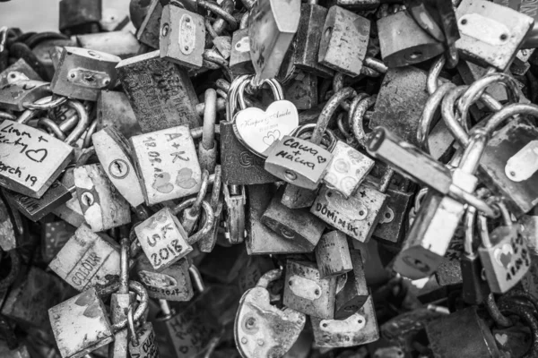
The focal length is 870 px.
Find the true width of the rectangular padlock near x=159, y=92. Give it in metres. I'd put it at 0.049 m.
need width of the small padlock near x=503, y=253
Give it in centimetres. 3.0 cm, roughly.
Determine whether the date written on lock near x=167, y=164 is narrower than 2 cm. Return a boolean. false
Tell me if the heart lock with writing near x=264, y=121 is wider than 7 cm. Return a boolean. false
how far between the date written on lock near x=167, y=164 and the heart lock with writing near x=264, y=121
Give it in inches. approx 3.0 in
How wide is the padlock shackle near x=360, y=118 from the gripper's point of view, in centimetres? My estimate is 2.9 cm.
